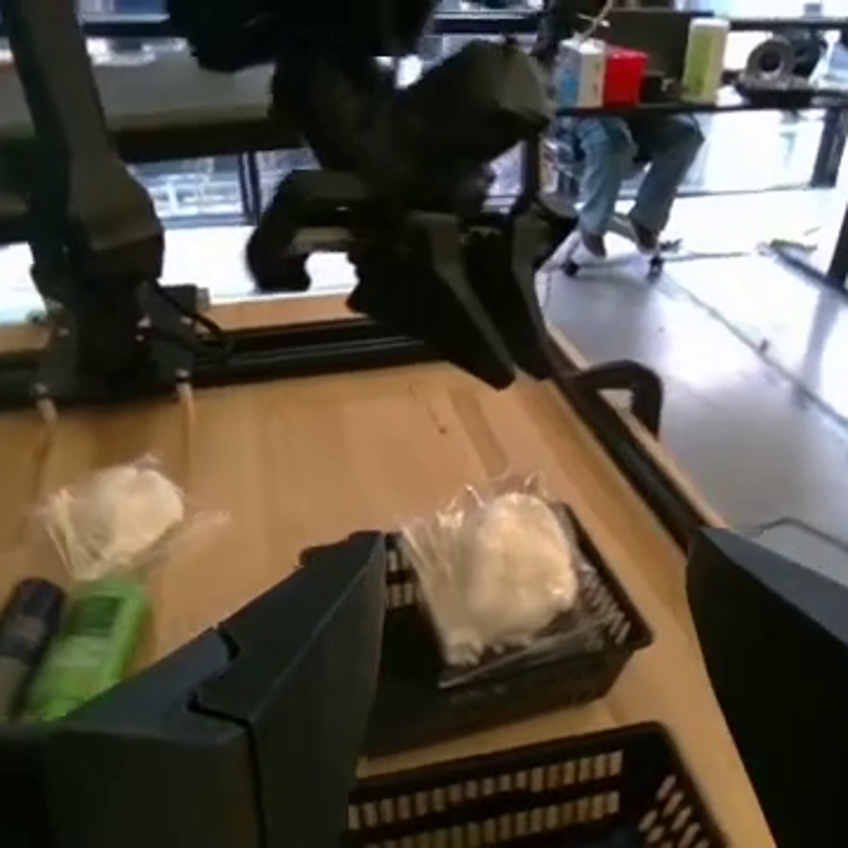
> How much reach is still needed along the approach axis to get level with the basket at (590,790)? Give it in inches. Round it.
~6 inches
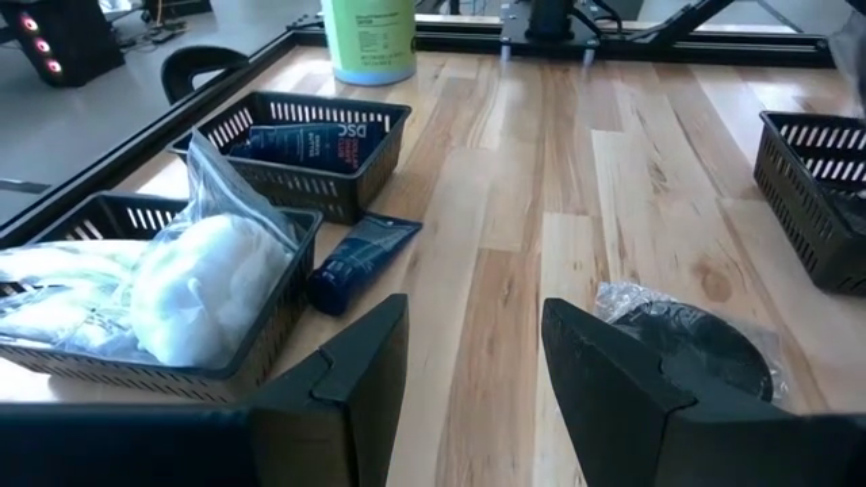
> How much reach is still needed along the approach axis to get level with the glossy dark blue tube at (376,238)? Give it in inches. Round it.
~7 inches
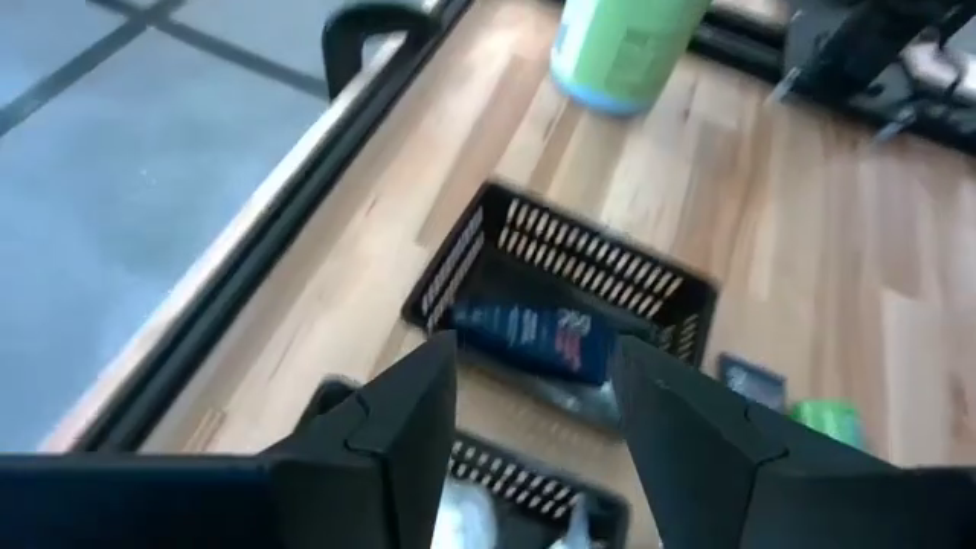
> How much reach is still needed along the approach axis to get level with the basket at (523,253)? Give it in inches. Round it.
~9 inches
